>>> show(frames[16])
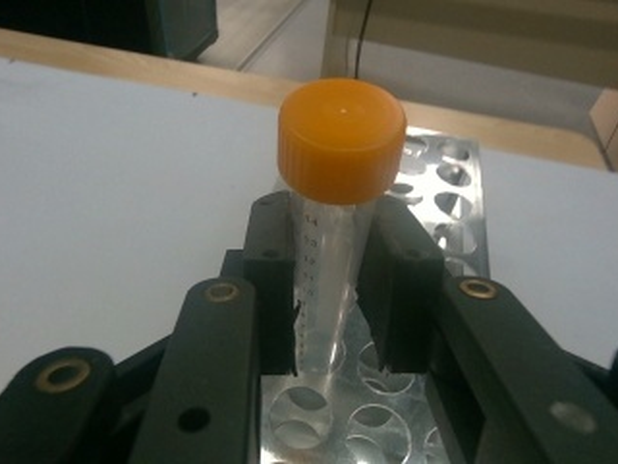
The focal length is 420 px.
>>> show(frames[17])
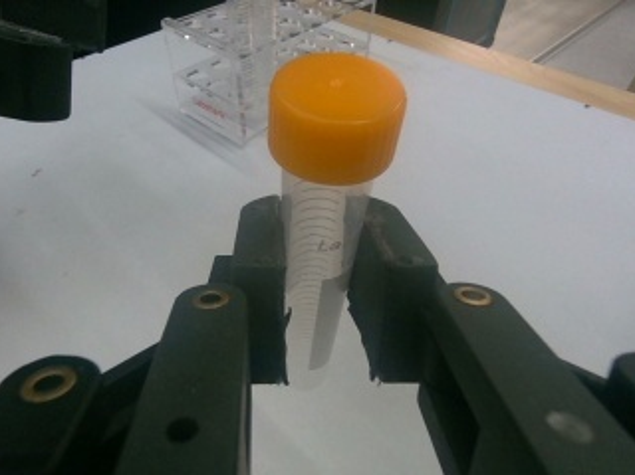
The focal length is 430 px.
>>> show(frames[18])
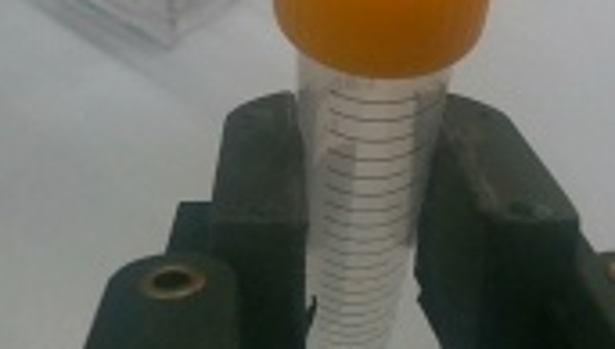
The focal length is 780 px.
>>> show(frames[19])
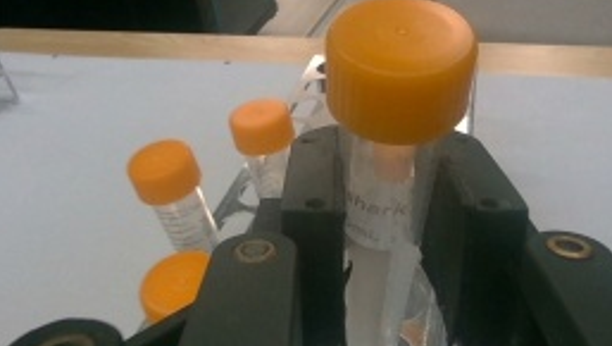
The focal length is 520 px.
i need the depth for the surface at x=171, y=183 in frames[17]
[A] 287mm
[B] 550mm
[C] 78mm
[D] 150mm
[A] 287mm
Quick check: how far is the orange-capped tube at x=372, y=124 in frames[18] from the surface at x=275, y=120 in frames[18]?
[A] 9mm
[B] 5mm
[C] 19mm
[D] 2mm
[C] 19mm
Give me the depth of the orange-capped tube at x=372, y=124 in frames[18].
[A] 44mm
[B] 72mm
[B] 72mm
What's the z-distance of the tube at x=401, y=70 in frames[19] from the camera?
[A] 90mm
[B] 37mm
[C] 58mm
[C] 58mm
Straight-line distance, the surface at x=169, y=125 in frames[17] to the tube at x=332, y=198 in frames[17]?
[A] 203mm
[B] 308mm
[B] 308mm
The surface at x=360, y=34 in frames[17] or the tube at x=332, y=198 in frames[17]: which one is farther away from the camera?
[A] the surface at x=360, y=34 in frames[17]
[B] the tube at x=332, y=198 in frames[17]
[A] the surface at x=360, y=34 in frames[17]
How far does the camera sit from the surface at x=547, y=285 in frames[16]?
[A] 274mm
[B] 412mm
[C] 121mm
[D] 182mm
[A] 274mm
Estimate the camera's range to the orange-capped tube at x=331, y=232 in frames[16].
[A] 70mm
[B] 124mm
[A] 70mm
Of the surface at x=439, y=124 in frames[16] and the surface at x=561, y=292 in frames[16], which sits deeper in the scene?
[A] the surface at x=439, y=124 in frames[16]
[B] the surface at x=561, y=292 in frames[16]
[A] the surface at x=439, y=124 in frames[16]
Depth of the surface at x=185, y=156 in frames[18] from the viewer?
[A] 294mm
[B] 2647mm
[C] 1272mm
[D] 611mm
[A] 294mm
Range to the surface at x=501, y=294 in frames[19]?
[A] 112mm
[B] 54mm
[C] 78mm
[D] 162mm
[C] 78mm
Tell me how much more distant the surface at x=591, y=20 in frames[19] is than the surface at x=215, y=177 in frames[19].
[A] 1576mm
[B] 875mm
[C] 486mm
[A] 1576mm
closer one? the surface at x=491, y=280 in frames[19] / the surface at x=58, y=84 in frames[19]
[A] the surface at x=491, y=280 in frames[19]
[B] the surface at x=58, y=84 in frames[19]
[A] the surface at x=491, y=280 in frames[19]
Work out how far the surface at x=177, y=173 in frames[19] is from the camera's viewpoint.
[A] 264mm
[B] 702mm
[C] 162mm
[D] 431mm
[C] 162mm
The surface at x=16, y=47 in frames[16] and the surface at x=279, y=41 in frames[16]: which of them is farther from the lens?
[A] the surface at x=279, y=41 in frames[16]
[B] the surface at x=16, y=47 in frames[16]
[A] the surface at x=279, y=41 in frames[16]
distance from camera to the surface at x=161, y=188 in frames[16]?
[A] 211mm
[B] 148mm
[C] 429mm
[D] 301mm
[D] 301mm
